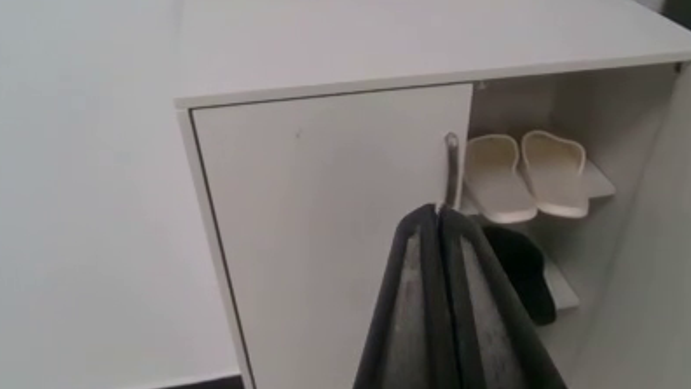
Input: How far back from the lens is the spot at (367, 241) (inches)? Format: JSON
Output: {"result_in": 22.4}
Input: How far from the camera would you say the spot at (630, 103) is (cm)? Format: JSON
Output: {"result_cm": 65.0}
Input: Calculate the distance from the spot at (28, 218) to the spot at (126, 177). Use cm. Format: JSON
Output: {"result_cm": 14.6}
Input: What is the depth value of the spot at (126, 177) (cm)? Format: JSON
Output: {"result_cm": 79.0}
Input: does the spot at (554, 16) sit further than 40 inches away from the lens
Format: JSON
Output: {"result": false}
